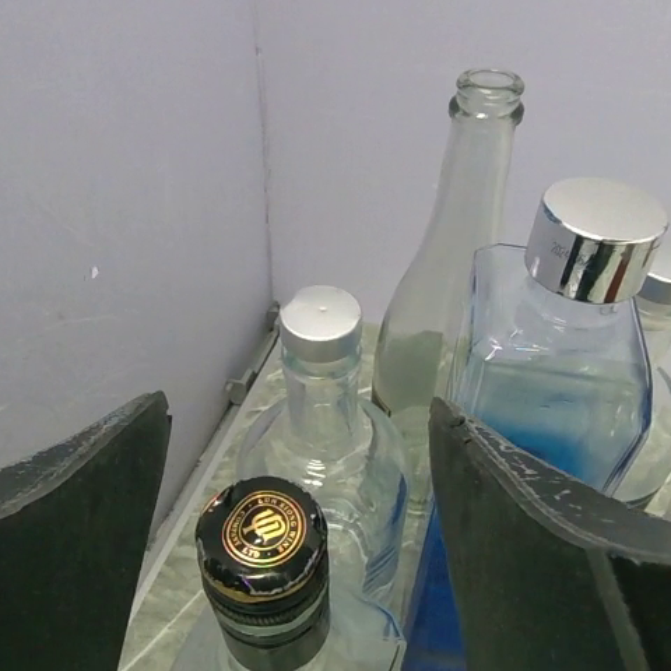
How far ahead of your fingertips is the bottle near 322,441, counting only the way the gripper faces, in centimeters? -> Estimated 6.0cm.
